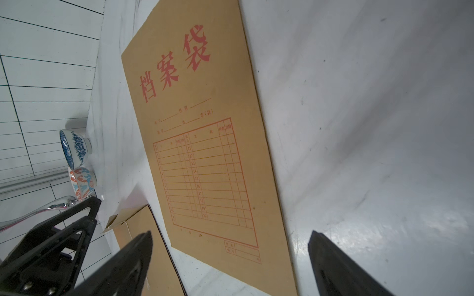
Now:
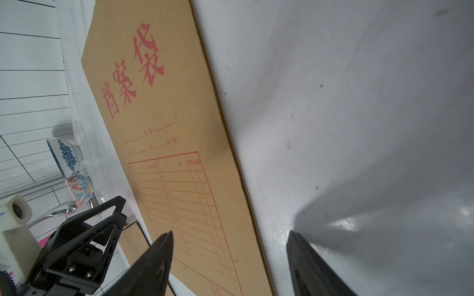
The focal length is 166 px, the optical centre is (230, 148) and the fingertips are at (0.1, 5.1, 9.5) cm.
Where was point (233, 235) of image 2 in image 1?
[253, 184]
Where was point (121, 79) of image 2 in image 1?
[165, 67]
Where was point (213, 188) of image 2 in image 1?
[239, 146]
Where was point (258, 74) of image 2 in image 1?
[283, 56]
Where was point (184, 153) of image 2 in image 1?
[217, 121]
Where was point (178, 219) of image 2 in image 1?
[199, 186]
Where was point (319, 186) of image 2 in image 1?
[322, 127]
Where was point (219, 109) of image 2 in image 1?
[253, 82]
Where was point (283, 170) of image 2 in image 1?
[298, 121]
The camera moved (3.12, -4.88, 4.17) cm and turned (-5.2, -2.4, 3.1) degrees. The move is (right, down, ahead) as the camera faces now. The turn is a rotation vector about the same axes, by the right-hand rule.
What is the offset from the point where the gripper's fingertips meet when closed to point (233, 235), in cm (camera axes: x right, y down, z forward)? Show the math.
Same point in image 1: (253, 184)
Lens distortion: small
Without the rotation = (253, 184) rotated by (5.2, 2.4, -3.1) degrees = (261, 167)
Parallax in y = 167 − 235 = -68 px
Pixels from centre = 167 − 148 = 19 px
Depth = (focal length × move down − pixels from centre × move ahead) / parallax = (166 × (-4.88) − 19 × 4.17) / (-68) = (-810.08 − 79.23) / (-68) = -889.31 / (-68) = 13.1 cm
Right of the camera ≈ 0.2 cm
Down from the camera ≈ 6.4 cm
Offset = (right, down, depth) − fingertips = (0.2, 6.4, 13.1) − (0.1, 5.1, 9.5) = (0.1, 1.3, 3.6) cm
If I closed now, would that point be between the fingertips? no
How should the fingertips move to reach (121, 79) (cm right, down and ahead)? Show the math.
Same point in image 1: (165, 67)
Lens distortion: small
Without the rotation = (165, 67) rotated by (5.2, 2.4, -3.1) degrees = (165, 53)
Parallax in x = 165 − 121 = 44 px
Pixels from centre = 165 − 230 = -65 px
Depth = (focal length × move right − pixels from centre × move ahead) / parallax = (166 × 3.12 − (-65) × 4.17) / 44 = (517.92 − (-271.05)) / 44 = 788.97 / 44 = 17.9 cm
Right of the camera ≈ -11.8 cm
Down from the camera ≈ -7.0 cm
Offset = (right, down, depth) − fingertips = (-11.8, -7.0, 17.9) − (0.1, 5.1, 9.5) = (-11.9, -12.1, 8.4) cm
If I closed now, would that point be between the fingertips? no
